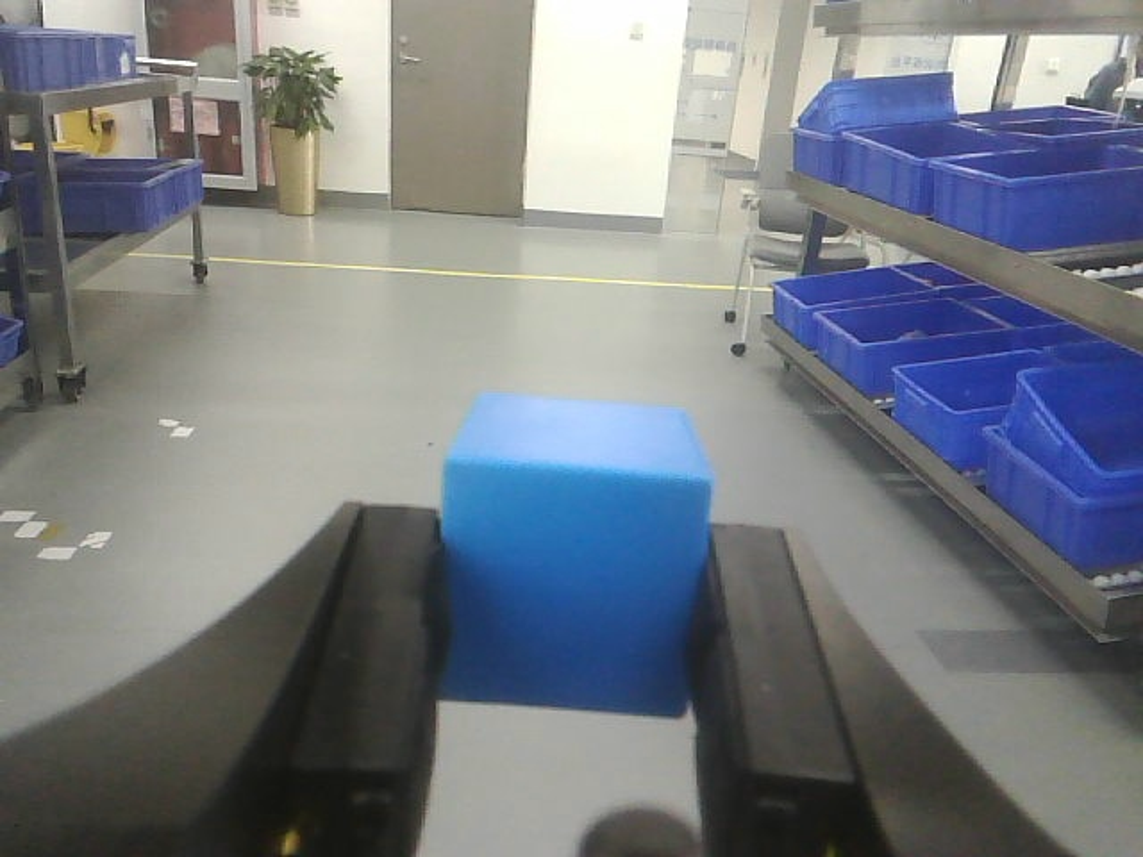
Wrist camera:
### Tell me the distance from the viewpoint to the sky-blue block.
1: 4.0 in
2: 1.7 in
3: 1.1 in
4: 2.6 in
1

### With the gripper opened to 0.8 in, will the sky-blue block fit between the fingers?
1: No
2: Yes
1

